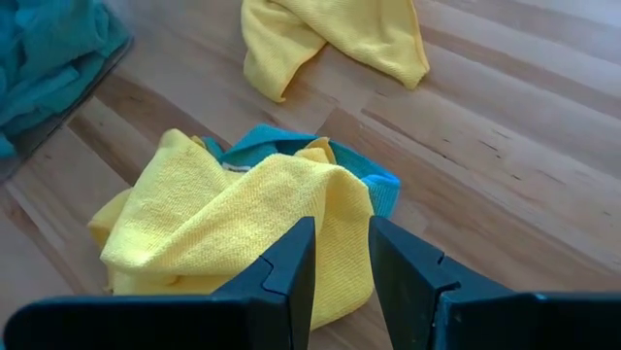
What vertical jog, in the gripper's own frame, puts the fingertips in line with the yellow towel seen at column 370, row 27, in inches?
3.2 in up

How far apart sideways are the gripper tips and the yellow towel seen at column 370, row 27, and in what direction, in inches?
1.5 in right

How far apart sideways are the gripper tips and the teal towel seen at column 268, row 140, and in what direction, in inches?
2.0 in left

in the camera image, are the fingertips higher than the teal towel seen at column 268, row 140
no

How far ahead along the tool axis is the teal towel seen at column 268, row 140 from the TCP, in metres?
0.156 m

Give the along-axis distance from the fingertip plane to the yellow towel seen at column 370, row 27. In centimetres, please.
22.3 cm

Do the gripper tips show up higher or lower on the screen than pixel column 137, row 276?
higher

